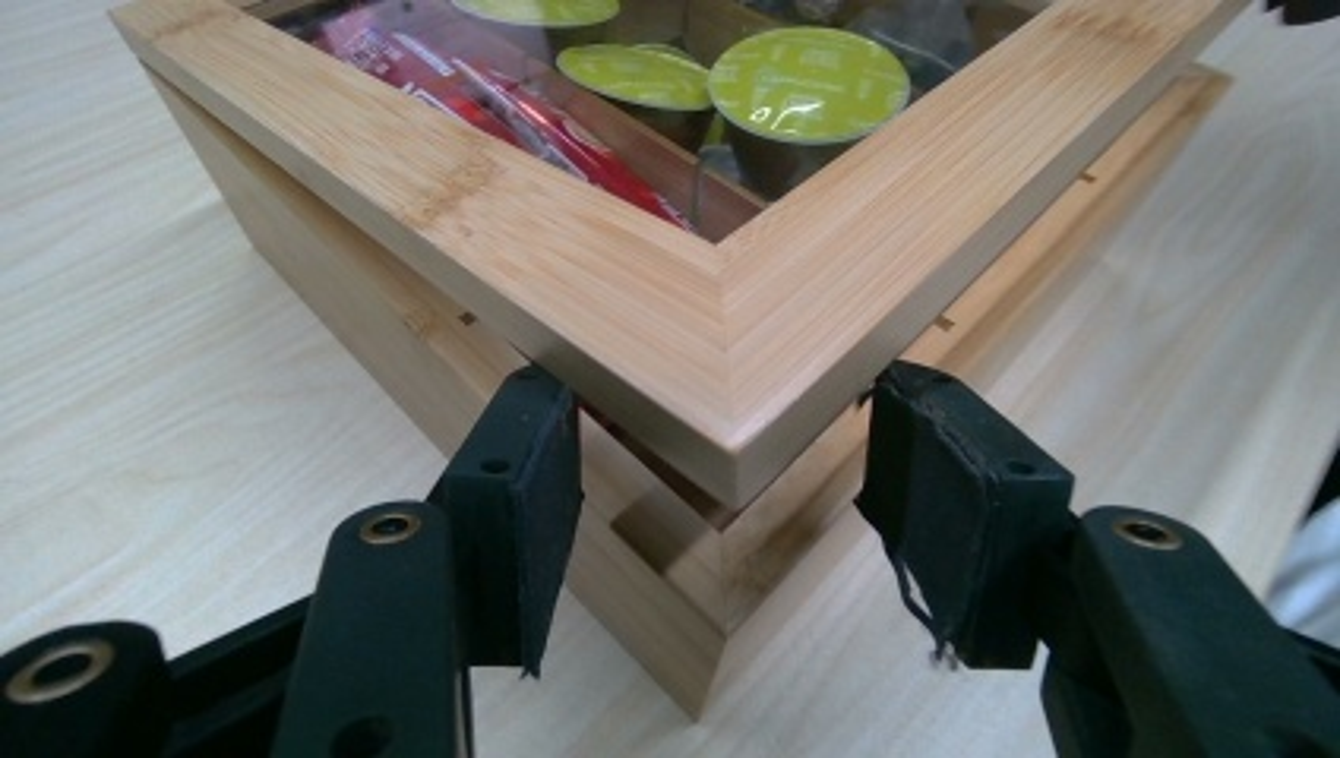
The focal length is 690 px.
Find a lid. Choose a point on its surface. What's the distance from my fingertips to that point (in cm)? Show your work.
Where the fingertips would meet: at (728, 424), depth: about 11.4 cm
Lid: at (807, 83), depth: about 18.3 cm
Ahead = object depth - fingertip depth = 18.3 - 11.4 = 6.9 cm
Right of the fingertips: about 2.7 cm
Down from the fingertips: about -8.7 cm
Straight-line distance = sqrt(ahead^2 + right^2 + down^2) = sqrt(6.9^2 + 2.7^2 + (-8.7)^2) = 11.4 cm
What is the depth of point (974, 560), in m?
0.073
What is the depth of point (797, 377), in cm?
8.3
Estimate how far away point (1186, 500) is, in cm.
20.4
